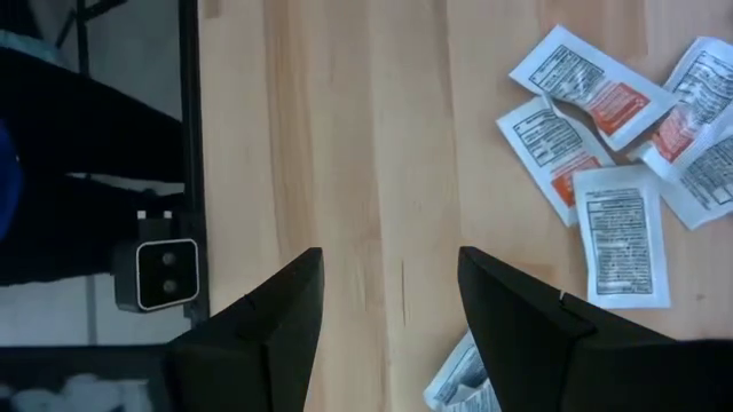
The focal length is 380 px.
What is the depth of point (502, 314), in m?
0.081
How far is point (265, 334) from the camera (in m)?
0.060
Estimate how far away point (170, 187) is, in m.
0.271
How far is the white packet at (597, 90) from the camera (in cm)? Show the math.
True span ~ 6.2 cm
Edges: (536, 46), (648, 126)
Apparent span = sqrt((648 - 536)**2 + (126 - 46)**2) = 138 px
Distance from the camera = focal length * true span / apparent span = 380 * 6.2 / 138 = 17.1 cm
